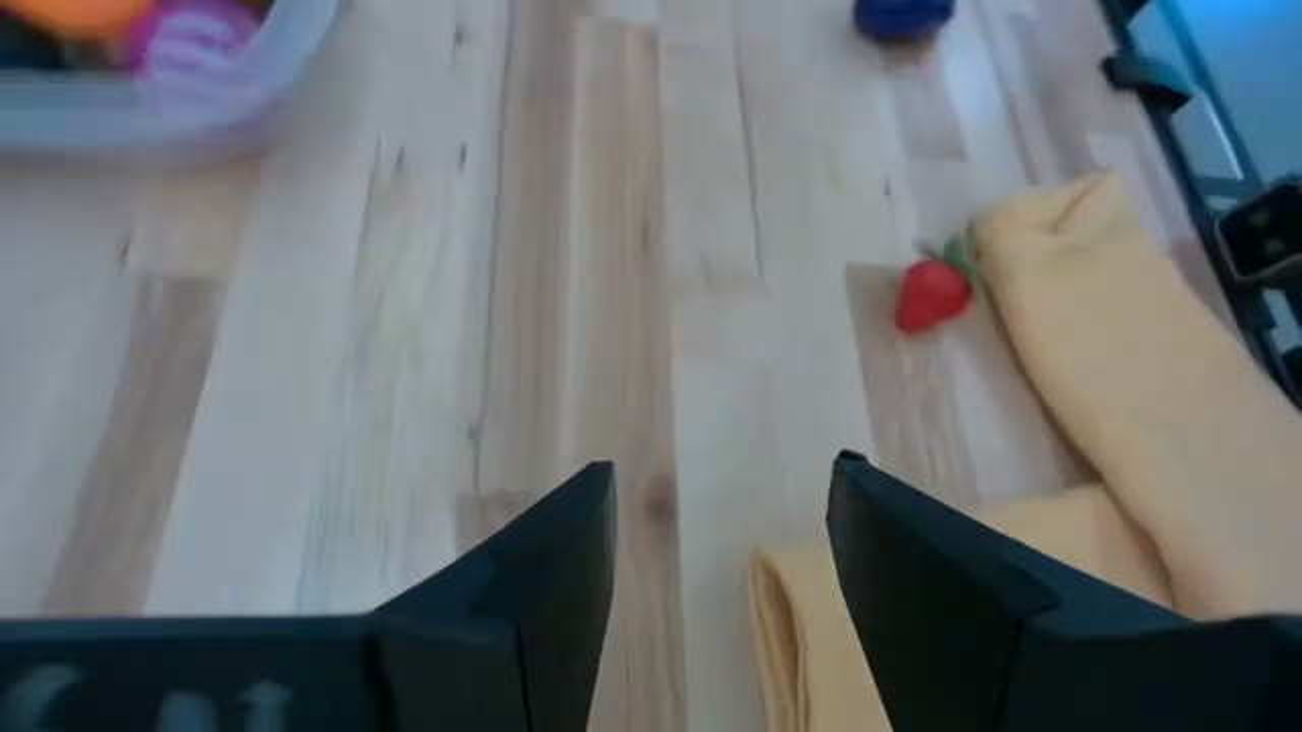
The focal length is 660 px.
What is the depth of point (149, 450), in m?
0.226
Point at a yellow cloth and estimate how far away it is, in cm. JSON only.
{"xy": [1176, 417], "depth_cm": 29.8}
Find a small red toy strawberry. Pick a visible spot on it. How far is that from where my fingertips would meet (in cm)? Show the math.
Where the fingertips would meet: at (718, 488), depth ≈ 11.0 cm
Small red toy strawberry: at (932, 303), depth ≈ 29.6 cm
Ahead = object depth − fingertip depth = 29.6 − 11.0 = 18.6 cm
Right of the fingertips ≈ 11.4 cm
Down from the fingertips ≈ -5.0 cm
Straight-line distance = √(ahead² + right² + down²) = √(18.6² + 11.4² + (-5.0)²) = 22.4 cm
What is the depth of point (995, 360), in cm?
31.4
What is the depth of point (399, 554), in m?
0.229
